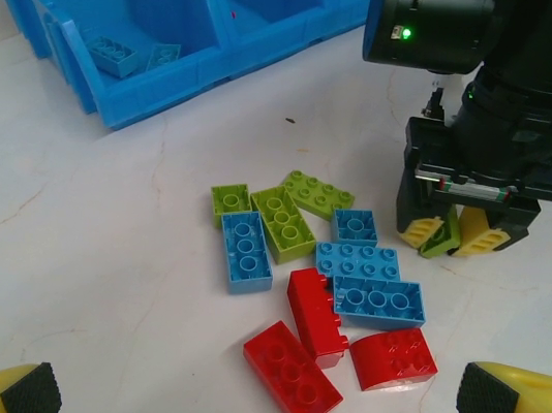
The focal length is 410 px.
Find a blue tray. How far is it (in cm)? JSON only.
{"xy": [221, 32], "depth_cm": 41.3}
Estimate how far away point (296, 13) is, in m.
0.470
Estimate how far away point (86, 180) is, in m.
0.380
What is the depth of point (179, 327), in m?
0.295
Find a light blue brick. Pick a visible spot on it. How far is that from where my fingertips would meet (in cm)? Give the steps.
Where the fingertips would meet: at (255, 383), depth ≈ 9.4 cm
Light blue brick: at (338, 259), depth ≈ 31.2 cm
Forward = object depth - fingertip depth = 31.2 - 9.4 = 21.8 cm
Right of the fingertips ≈ 6.7 cm
Down from the fingertips ≈ -1.4 cm
Total distance = √(forward² + right² + down²) = √(21.8² + 6.7² + (-1.4)²) = 22.8 cm
